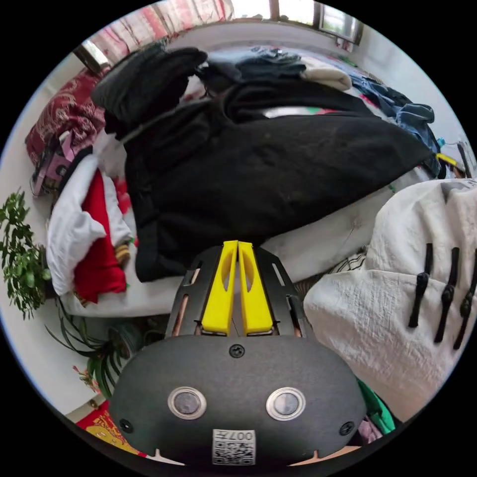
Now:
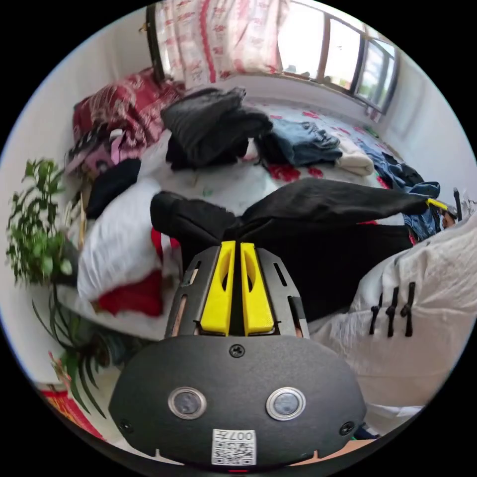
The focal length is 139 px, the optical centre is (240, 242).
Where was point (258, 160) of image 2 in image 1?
[203, 93]
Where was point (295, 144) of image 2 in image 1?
[238, 63]
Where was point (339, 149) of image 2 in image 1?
[301, 63]
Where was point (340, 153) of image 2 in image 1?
[303, 66]
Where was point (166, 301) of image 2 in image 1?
[126, 270]
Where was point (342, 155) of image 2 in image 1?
[307, 67]
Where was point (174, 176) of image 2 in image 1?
[121, 143]
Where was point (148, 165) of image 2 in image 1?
[99, 146]
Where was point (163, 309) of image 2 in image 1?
[126, 279]
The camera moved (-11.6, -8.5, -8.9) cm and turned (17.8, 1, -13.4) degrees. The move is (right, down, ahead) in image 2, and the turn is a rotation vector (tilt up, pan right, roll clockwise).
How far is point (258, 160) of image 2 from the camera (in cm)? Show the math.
Same point in image 1: (203, 93)
Lens distortion: too large to triangulate
Estimated depth ≈ 62.3 cm
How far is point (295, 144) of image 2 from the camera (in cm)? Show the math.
Same point in image 1: (238, 63)
Lens distortion: too large to triangulate
Estimated depth ≈ 48.3 cm
